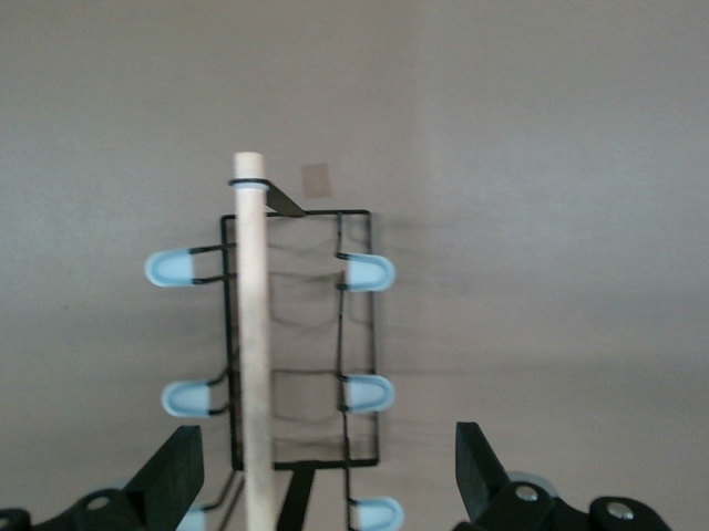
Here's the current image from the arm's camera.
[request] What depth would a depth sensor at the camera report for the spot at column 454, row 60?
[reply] 37.8 centimetres
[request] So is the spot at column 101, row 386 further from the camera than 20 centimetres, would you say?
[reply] yes
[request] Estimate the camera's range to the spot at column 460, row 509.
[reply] 38.7 centimetres
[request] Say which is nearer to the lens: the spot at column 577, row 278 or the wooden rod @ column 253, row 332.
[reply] the wooden rod @ column 253, row 332
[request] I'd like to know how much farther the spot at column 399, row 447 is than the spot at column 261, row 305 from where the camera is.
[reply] 17.6 centimetres
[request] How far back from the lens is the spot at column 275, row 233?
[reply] 38.2 centimetres
